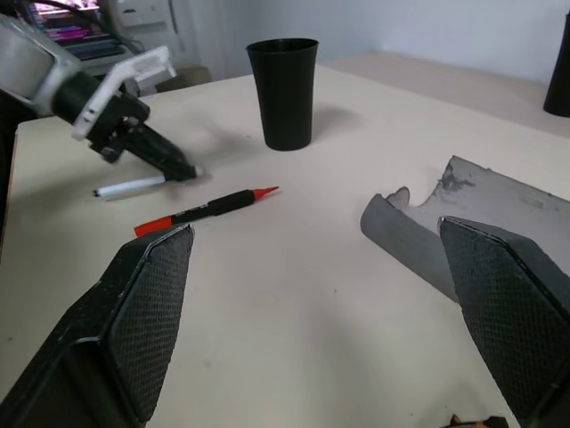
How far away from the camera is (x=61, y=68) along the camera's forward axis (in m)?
0.291

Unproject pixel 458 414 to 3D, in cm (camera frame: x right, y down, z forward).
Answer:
(8.6, 9.7, 16.8)

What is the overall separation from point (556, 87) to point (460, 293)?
52.5 centimetres

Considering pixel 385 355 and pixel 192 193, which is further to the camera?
pixel 192 193

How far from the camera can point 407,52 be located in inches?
31.17

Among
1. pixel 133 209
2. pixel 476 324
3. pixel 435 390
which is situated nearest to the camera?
pixel 476 324

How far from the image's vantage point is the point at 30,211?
36.0 cm

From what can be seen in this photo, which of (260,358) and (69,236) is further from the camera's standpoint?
(69,236)

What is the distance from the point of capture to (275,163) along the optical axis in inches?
15.70

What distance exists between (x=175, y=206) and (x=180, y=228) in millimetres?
264

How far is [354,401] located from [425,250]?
0.370 feet

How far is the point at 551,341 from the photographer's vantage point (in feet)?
0.198

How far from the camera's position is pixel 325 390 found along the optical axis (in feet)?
0.603

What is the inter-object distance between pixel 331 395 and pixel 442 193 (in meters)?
0.208

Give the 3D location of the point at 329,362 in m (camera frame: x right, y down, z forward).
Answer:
(0.028, 0.083, 0.197)

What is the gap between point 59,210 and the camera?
0.357 meters

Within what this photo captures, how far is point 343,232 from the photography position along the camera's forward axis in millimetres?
289

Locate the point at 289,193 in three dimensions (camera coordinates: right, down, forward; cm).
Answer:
(0.9, -2.0, 34.6)

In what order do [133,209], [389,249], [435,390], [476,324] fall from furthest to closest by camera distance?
[133,209] → [389,249] → [435,390] → [476,324]

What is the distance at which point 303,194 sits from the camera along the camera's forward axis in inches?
13.42

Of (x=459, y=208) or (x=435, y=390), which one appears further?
(x=459, y=208)

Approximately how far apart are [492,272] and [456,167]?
0.259 metres

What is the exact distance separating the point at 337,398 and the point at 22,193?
401 mm
